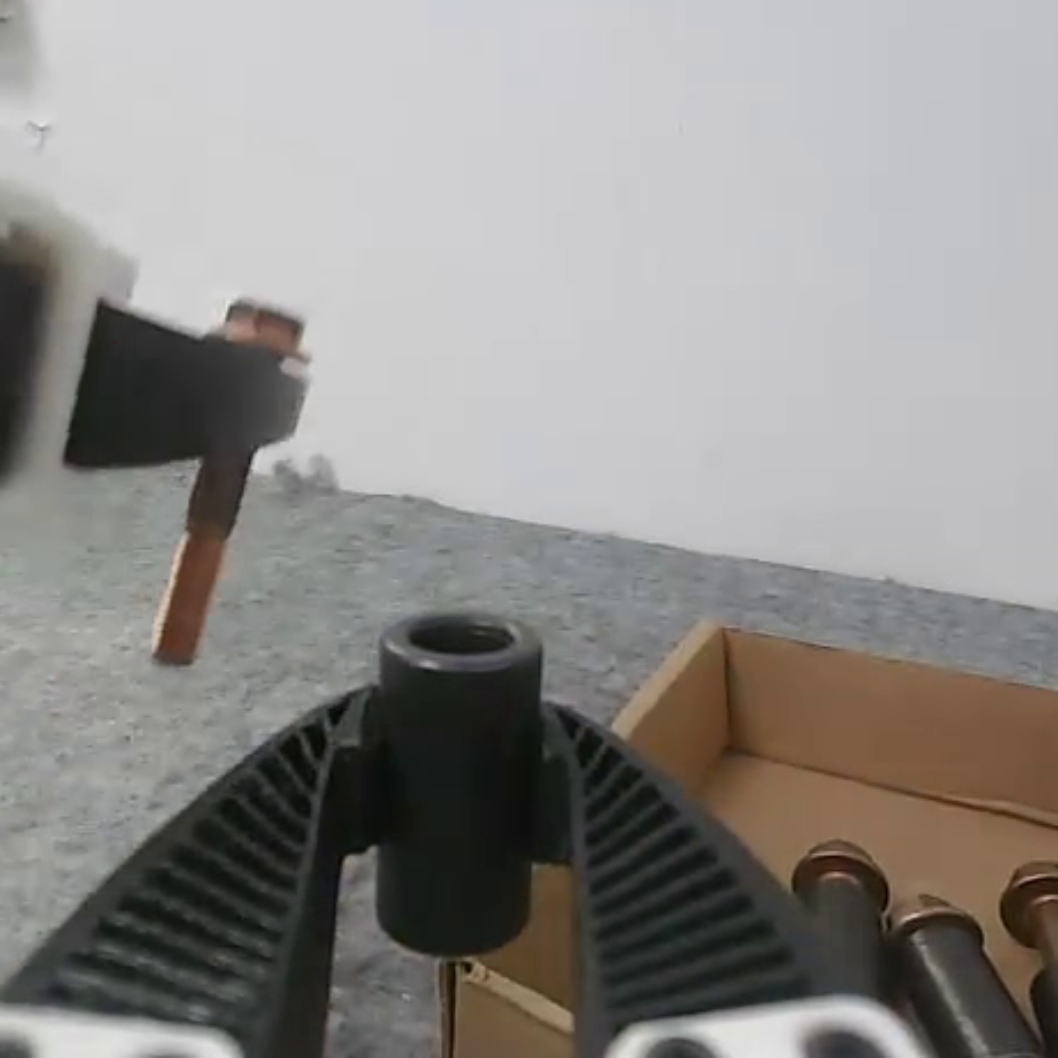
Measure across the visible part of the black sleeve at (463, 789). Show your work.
Real size ≈ 3.8 cm
Edges: (460, 612), (466, 954)
Apparent size = √((466 - 460)² + (954 - 612)²) = 342 px
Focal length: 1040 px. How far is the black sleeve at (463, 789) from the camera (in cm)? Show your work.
Depth = focal length · real size / apparent size = 1040 · 3.8 / 342 = 11.6 cm
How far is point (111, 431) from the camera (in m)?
0.134
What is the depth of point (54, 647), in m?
0.373
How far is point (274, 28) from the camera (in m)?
0.472
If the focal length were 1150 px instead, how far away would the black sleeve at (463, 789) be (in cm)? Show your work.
Depth = focal length · real size / apparent size = 1150 · 3.8 / 342 = 12.8 cm
